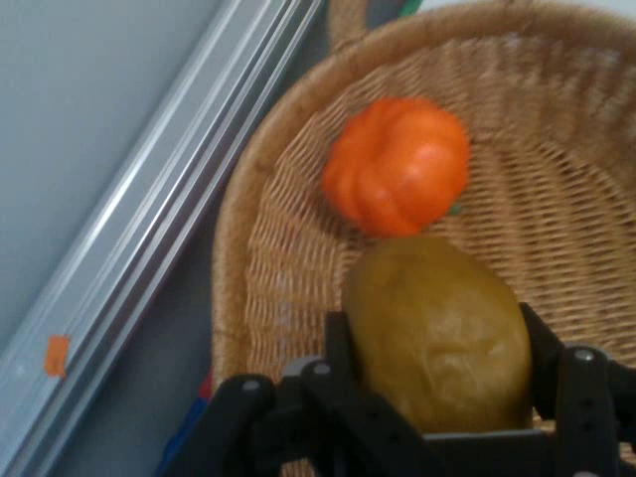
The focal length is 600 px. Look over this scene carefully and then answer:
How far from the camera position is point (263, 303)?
0.329 meters

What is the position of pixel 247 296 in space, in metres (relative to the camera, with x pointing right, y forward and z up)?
(-0.038, 0.324, -0.032)

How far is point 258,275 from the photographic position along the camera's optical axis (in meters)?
0.332

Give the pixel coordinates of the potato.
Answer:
(438,328)

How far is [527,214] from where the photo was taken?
13.25 inches

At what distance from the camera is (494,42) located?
0.347m

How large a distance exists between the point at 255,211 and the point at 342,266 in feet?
0.194

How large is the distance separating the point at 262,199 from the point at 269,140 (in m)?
0.035

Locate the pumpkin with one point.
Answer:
(397, 163)

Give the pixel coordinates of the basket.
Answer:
(556, 119)

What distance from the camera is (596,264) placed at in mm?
318

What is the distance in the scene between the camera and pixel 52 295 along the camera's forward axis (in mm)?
334

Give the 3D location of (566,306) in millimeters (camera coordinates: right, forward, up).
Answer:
(129, 315, -36)

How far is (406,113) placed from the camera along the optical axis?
0.321 m

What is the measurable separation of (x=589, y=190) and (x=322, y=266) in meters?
0.153

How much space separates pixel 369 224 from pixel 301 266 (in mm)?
51

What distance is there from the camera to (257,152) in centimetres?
34.2
